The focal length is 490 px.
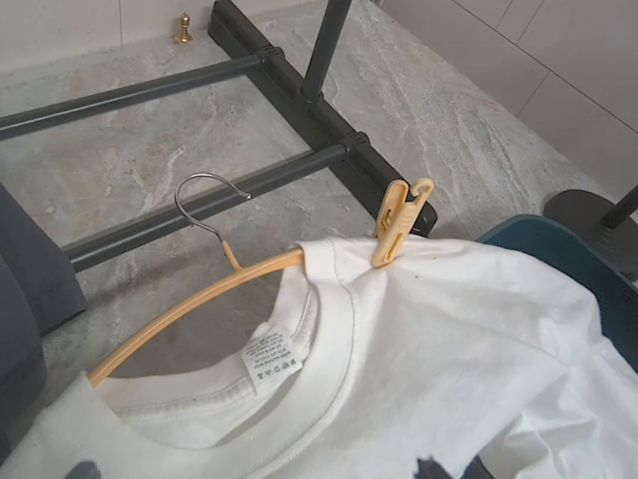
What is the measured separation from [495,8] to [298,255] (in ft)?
1.885

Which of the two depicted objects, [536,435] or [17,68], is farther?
[17,68]

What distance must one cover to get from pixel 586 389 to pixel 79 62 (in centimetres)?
54.2

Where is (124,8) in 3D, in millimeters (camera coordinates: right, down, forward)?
(-232, -256, 537)

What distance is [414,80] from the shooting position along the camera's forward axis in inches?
26.40

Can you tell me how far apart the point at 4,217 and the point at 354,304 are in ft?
0.777

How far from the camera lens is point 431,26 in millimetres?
789

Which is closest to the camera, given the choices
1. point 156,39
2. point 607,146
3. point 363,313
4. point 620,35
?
point 363,313

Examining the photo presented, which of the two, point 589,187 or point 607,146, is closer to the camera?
point 589,187

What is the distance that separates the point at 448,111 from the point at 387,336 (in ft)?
1.390

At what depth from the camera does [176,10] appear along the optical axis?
23.10 inches

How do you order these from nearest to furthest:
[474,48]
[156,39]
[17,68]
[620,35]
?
[17,68] → [156,39] → [620,35] → [474,48]

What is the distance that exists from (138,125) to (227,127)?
9.4cm

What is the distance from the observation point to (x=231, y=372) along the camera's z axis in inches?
10.33

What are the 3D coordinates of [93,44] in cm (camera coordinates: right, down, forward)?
(-26.9, -21.6, 53.6)

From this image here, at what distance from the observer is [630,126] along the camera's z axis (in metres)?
0.666

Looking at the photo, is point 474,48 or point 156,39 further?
point 474,48

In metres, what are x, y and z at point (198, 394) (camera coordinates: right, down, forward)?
(-0.063, 0.073, 0.250)

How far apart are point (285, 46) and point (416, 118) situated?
196 mm

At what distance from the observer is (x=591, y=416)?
12.56 inches

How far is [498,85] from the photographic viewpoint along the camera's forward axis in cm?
75.6

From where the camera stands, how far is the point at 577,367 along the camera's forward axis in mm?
322

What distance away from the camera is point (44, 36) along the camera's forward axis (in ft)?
1.622
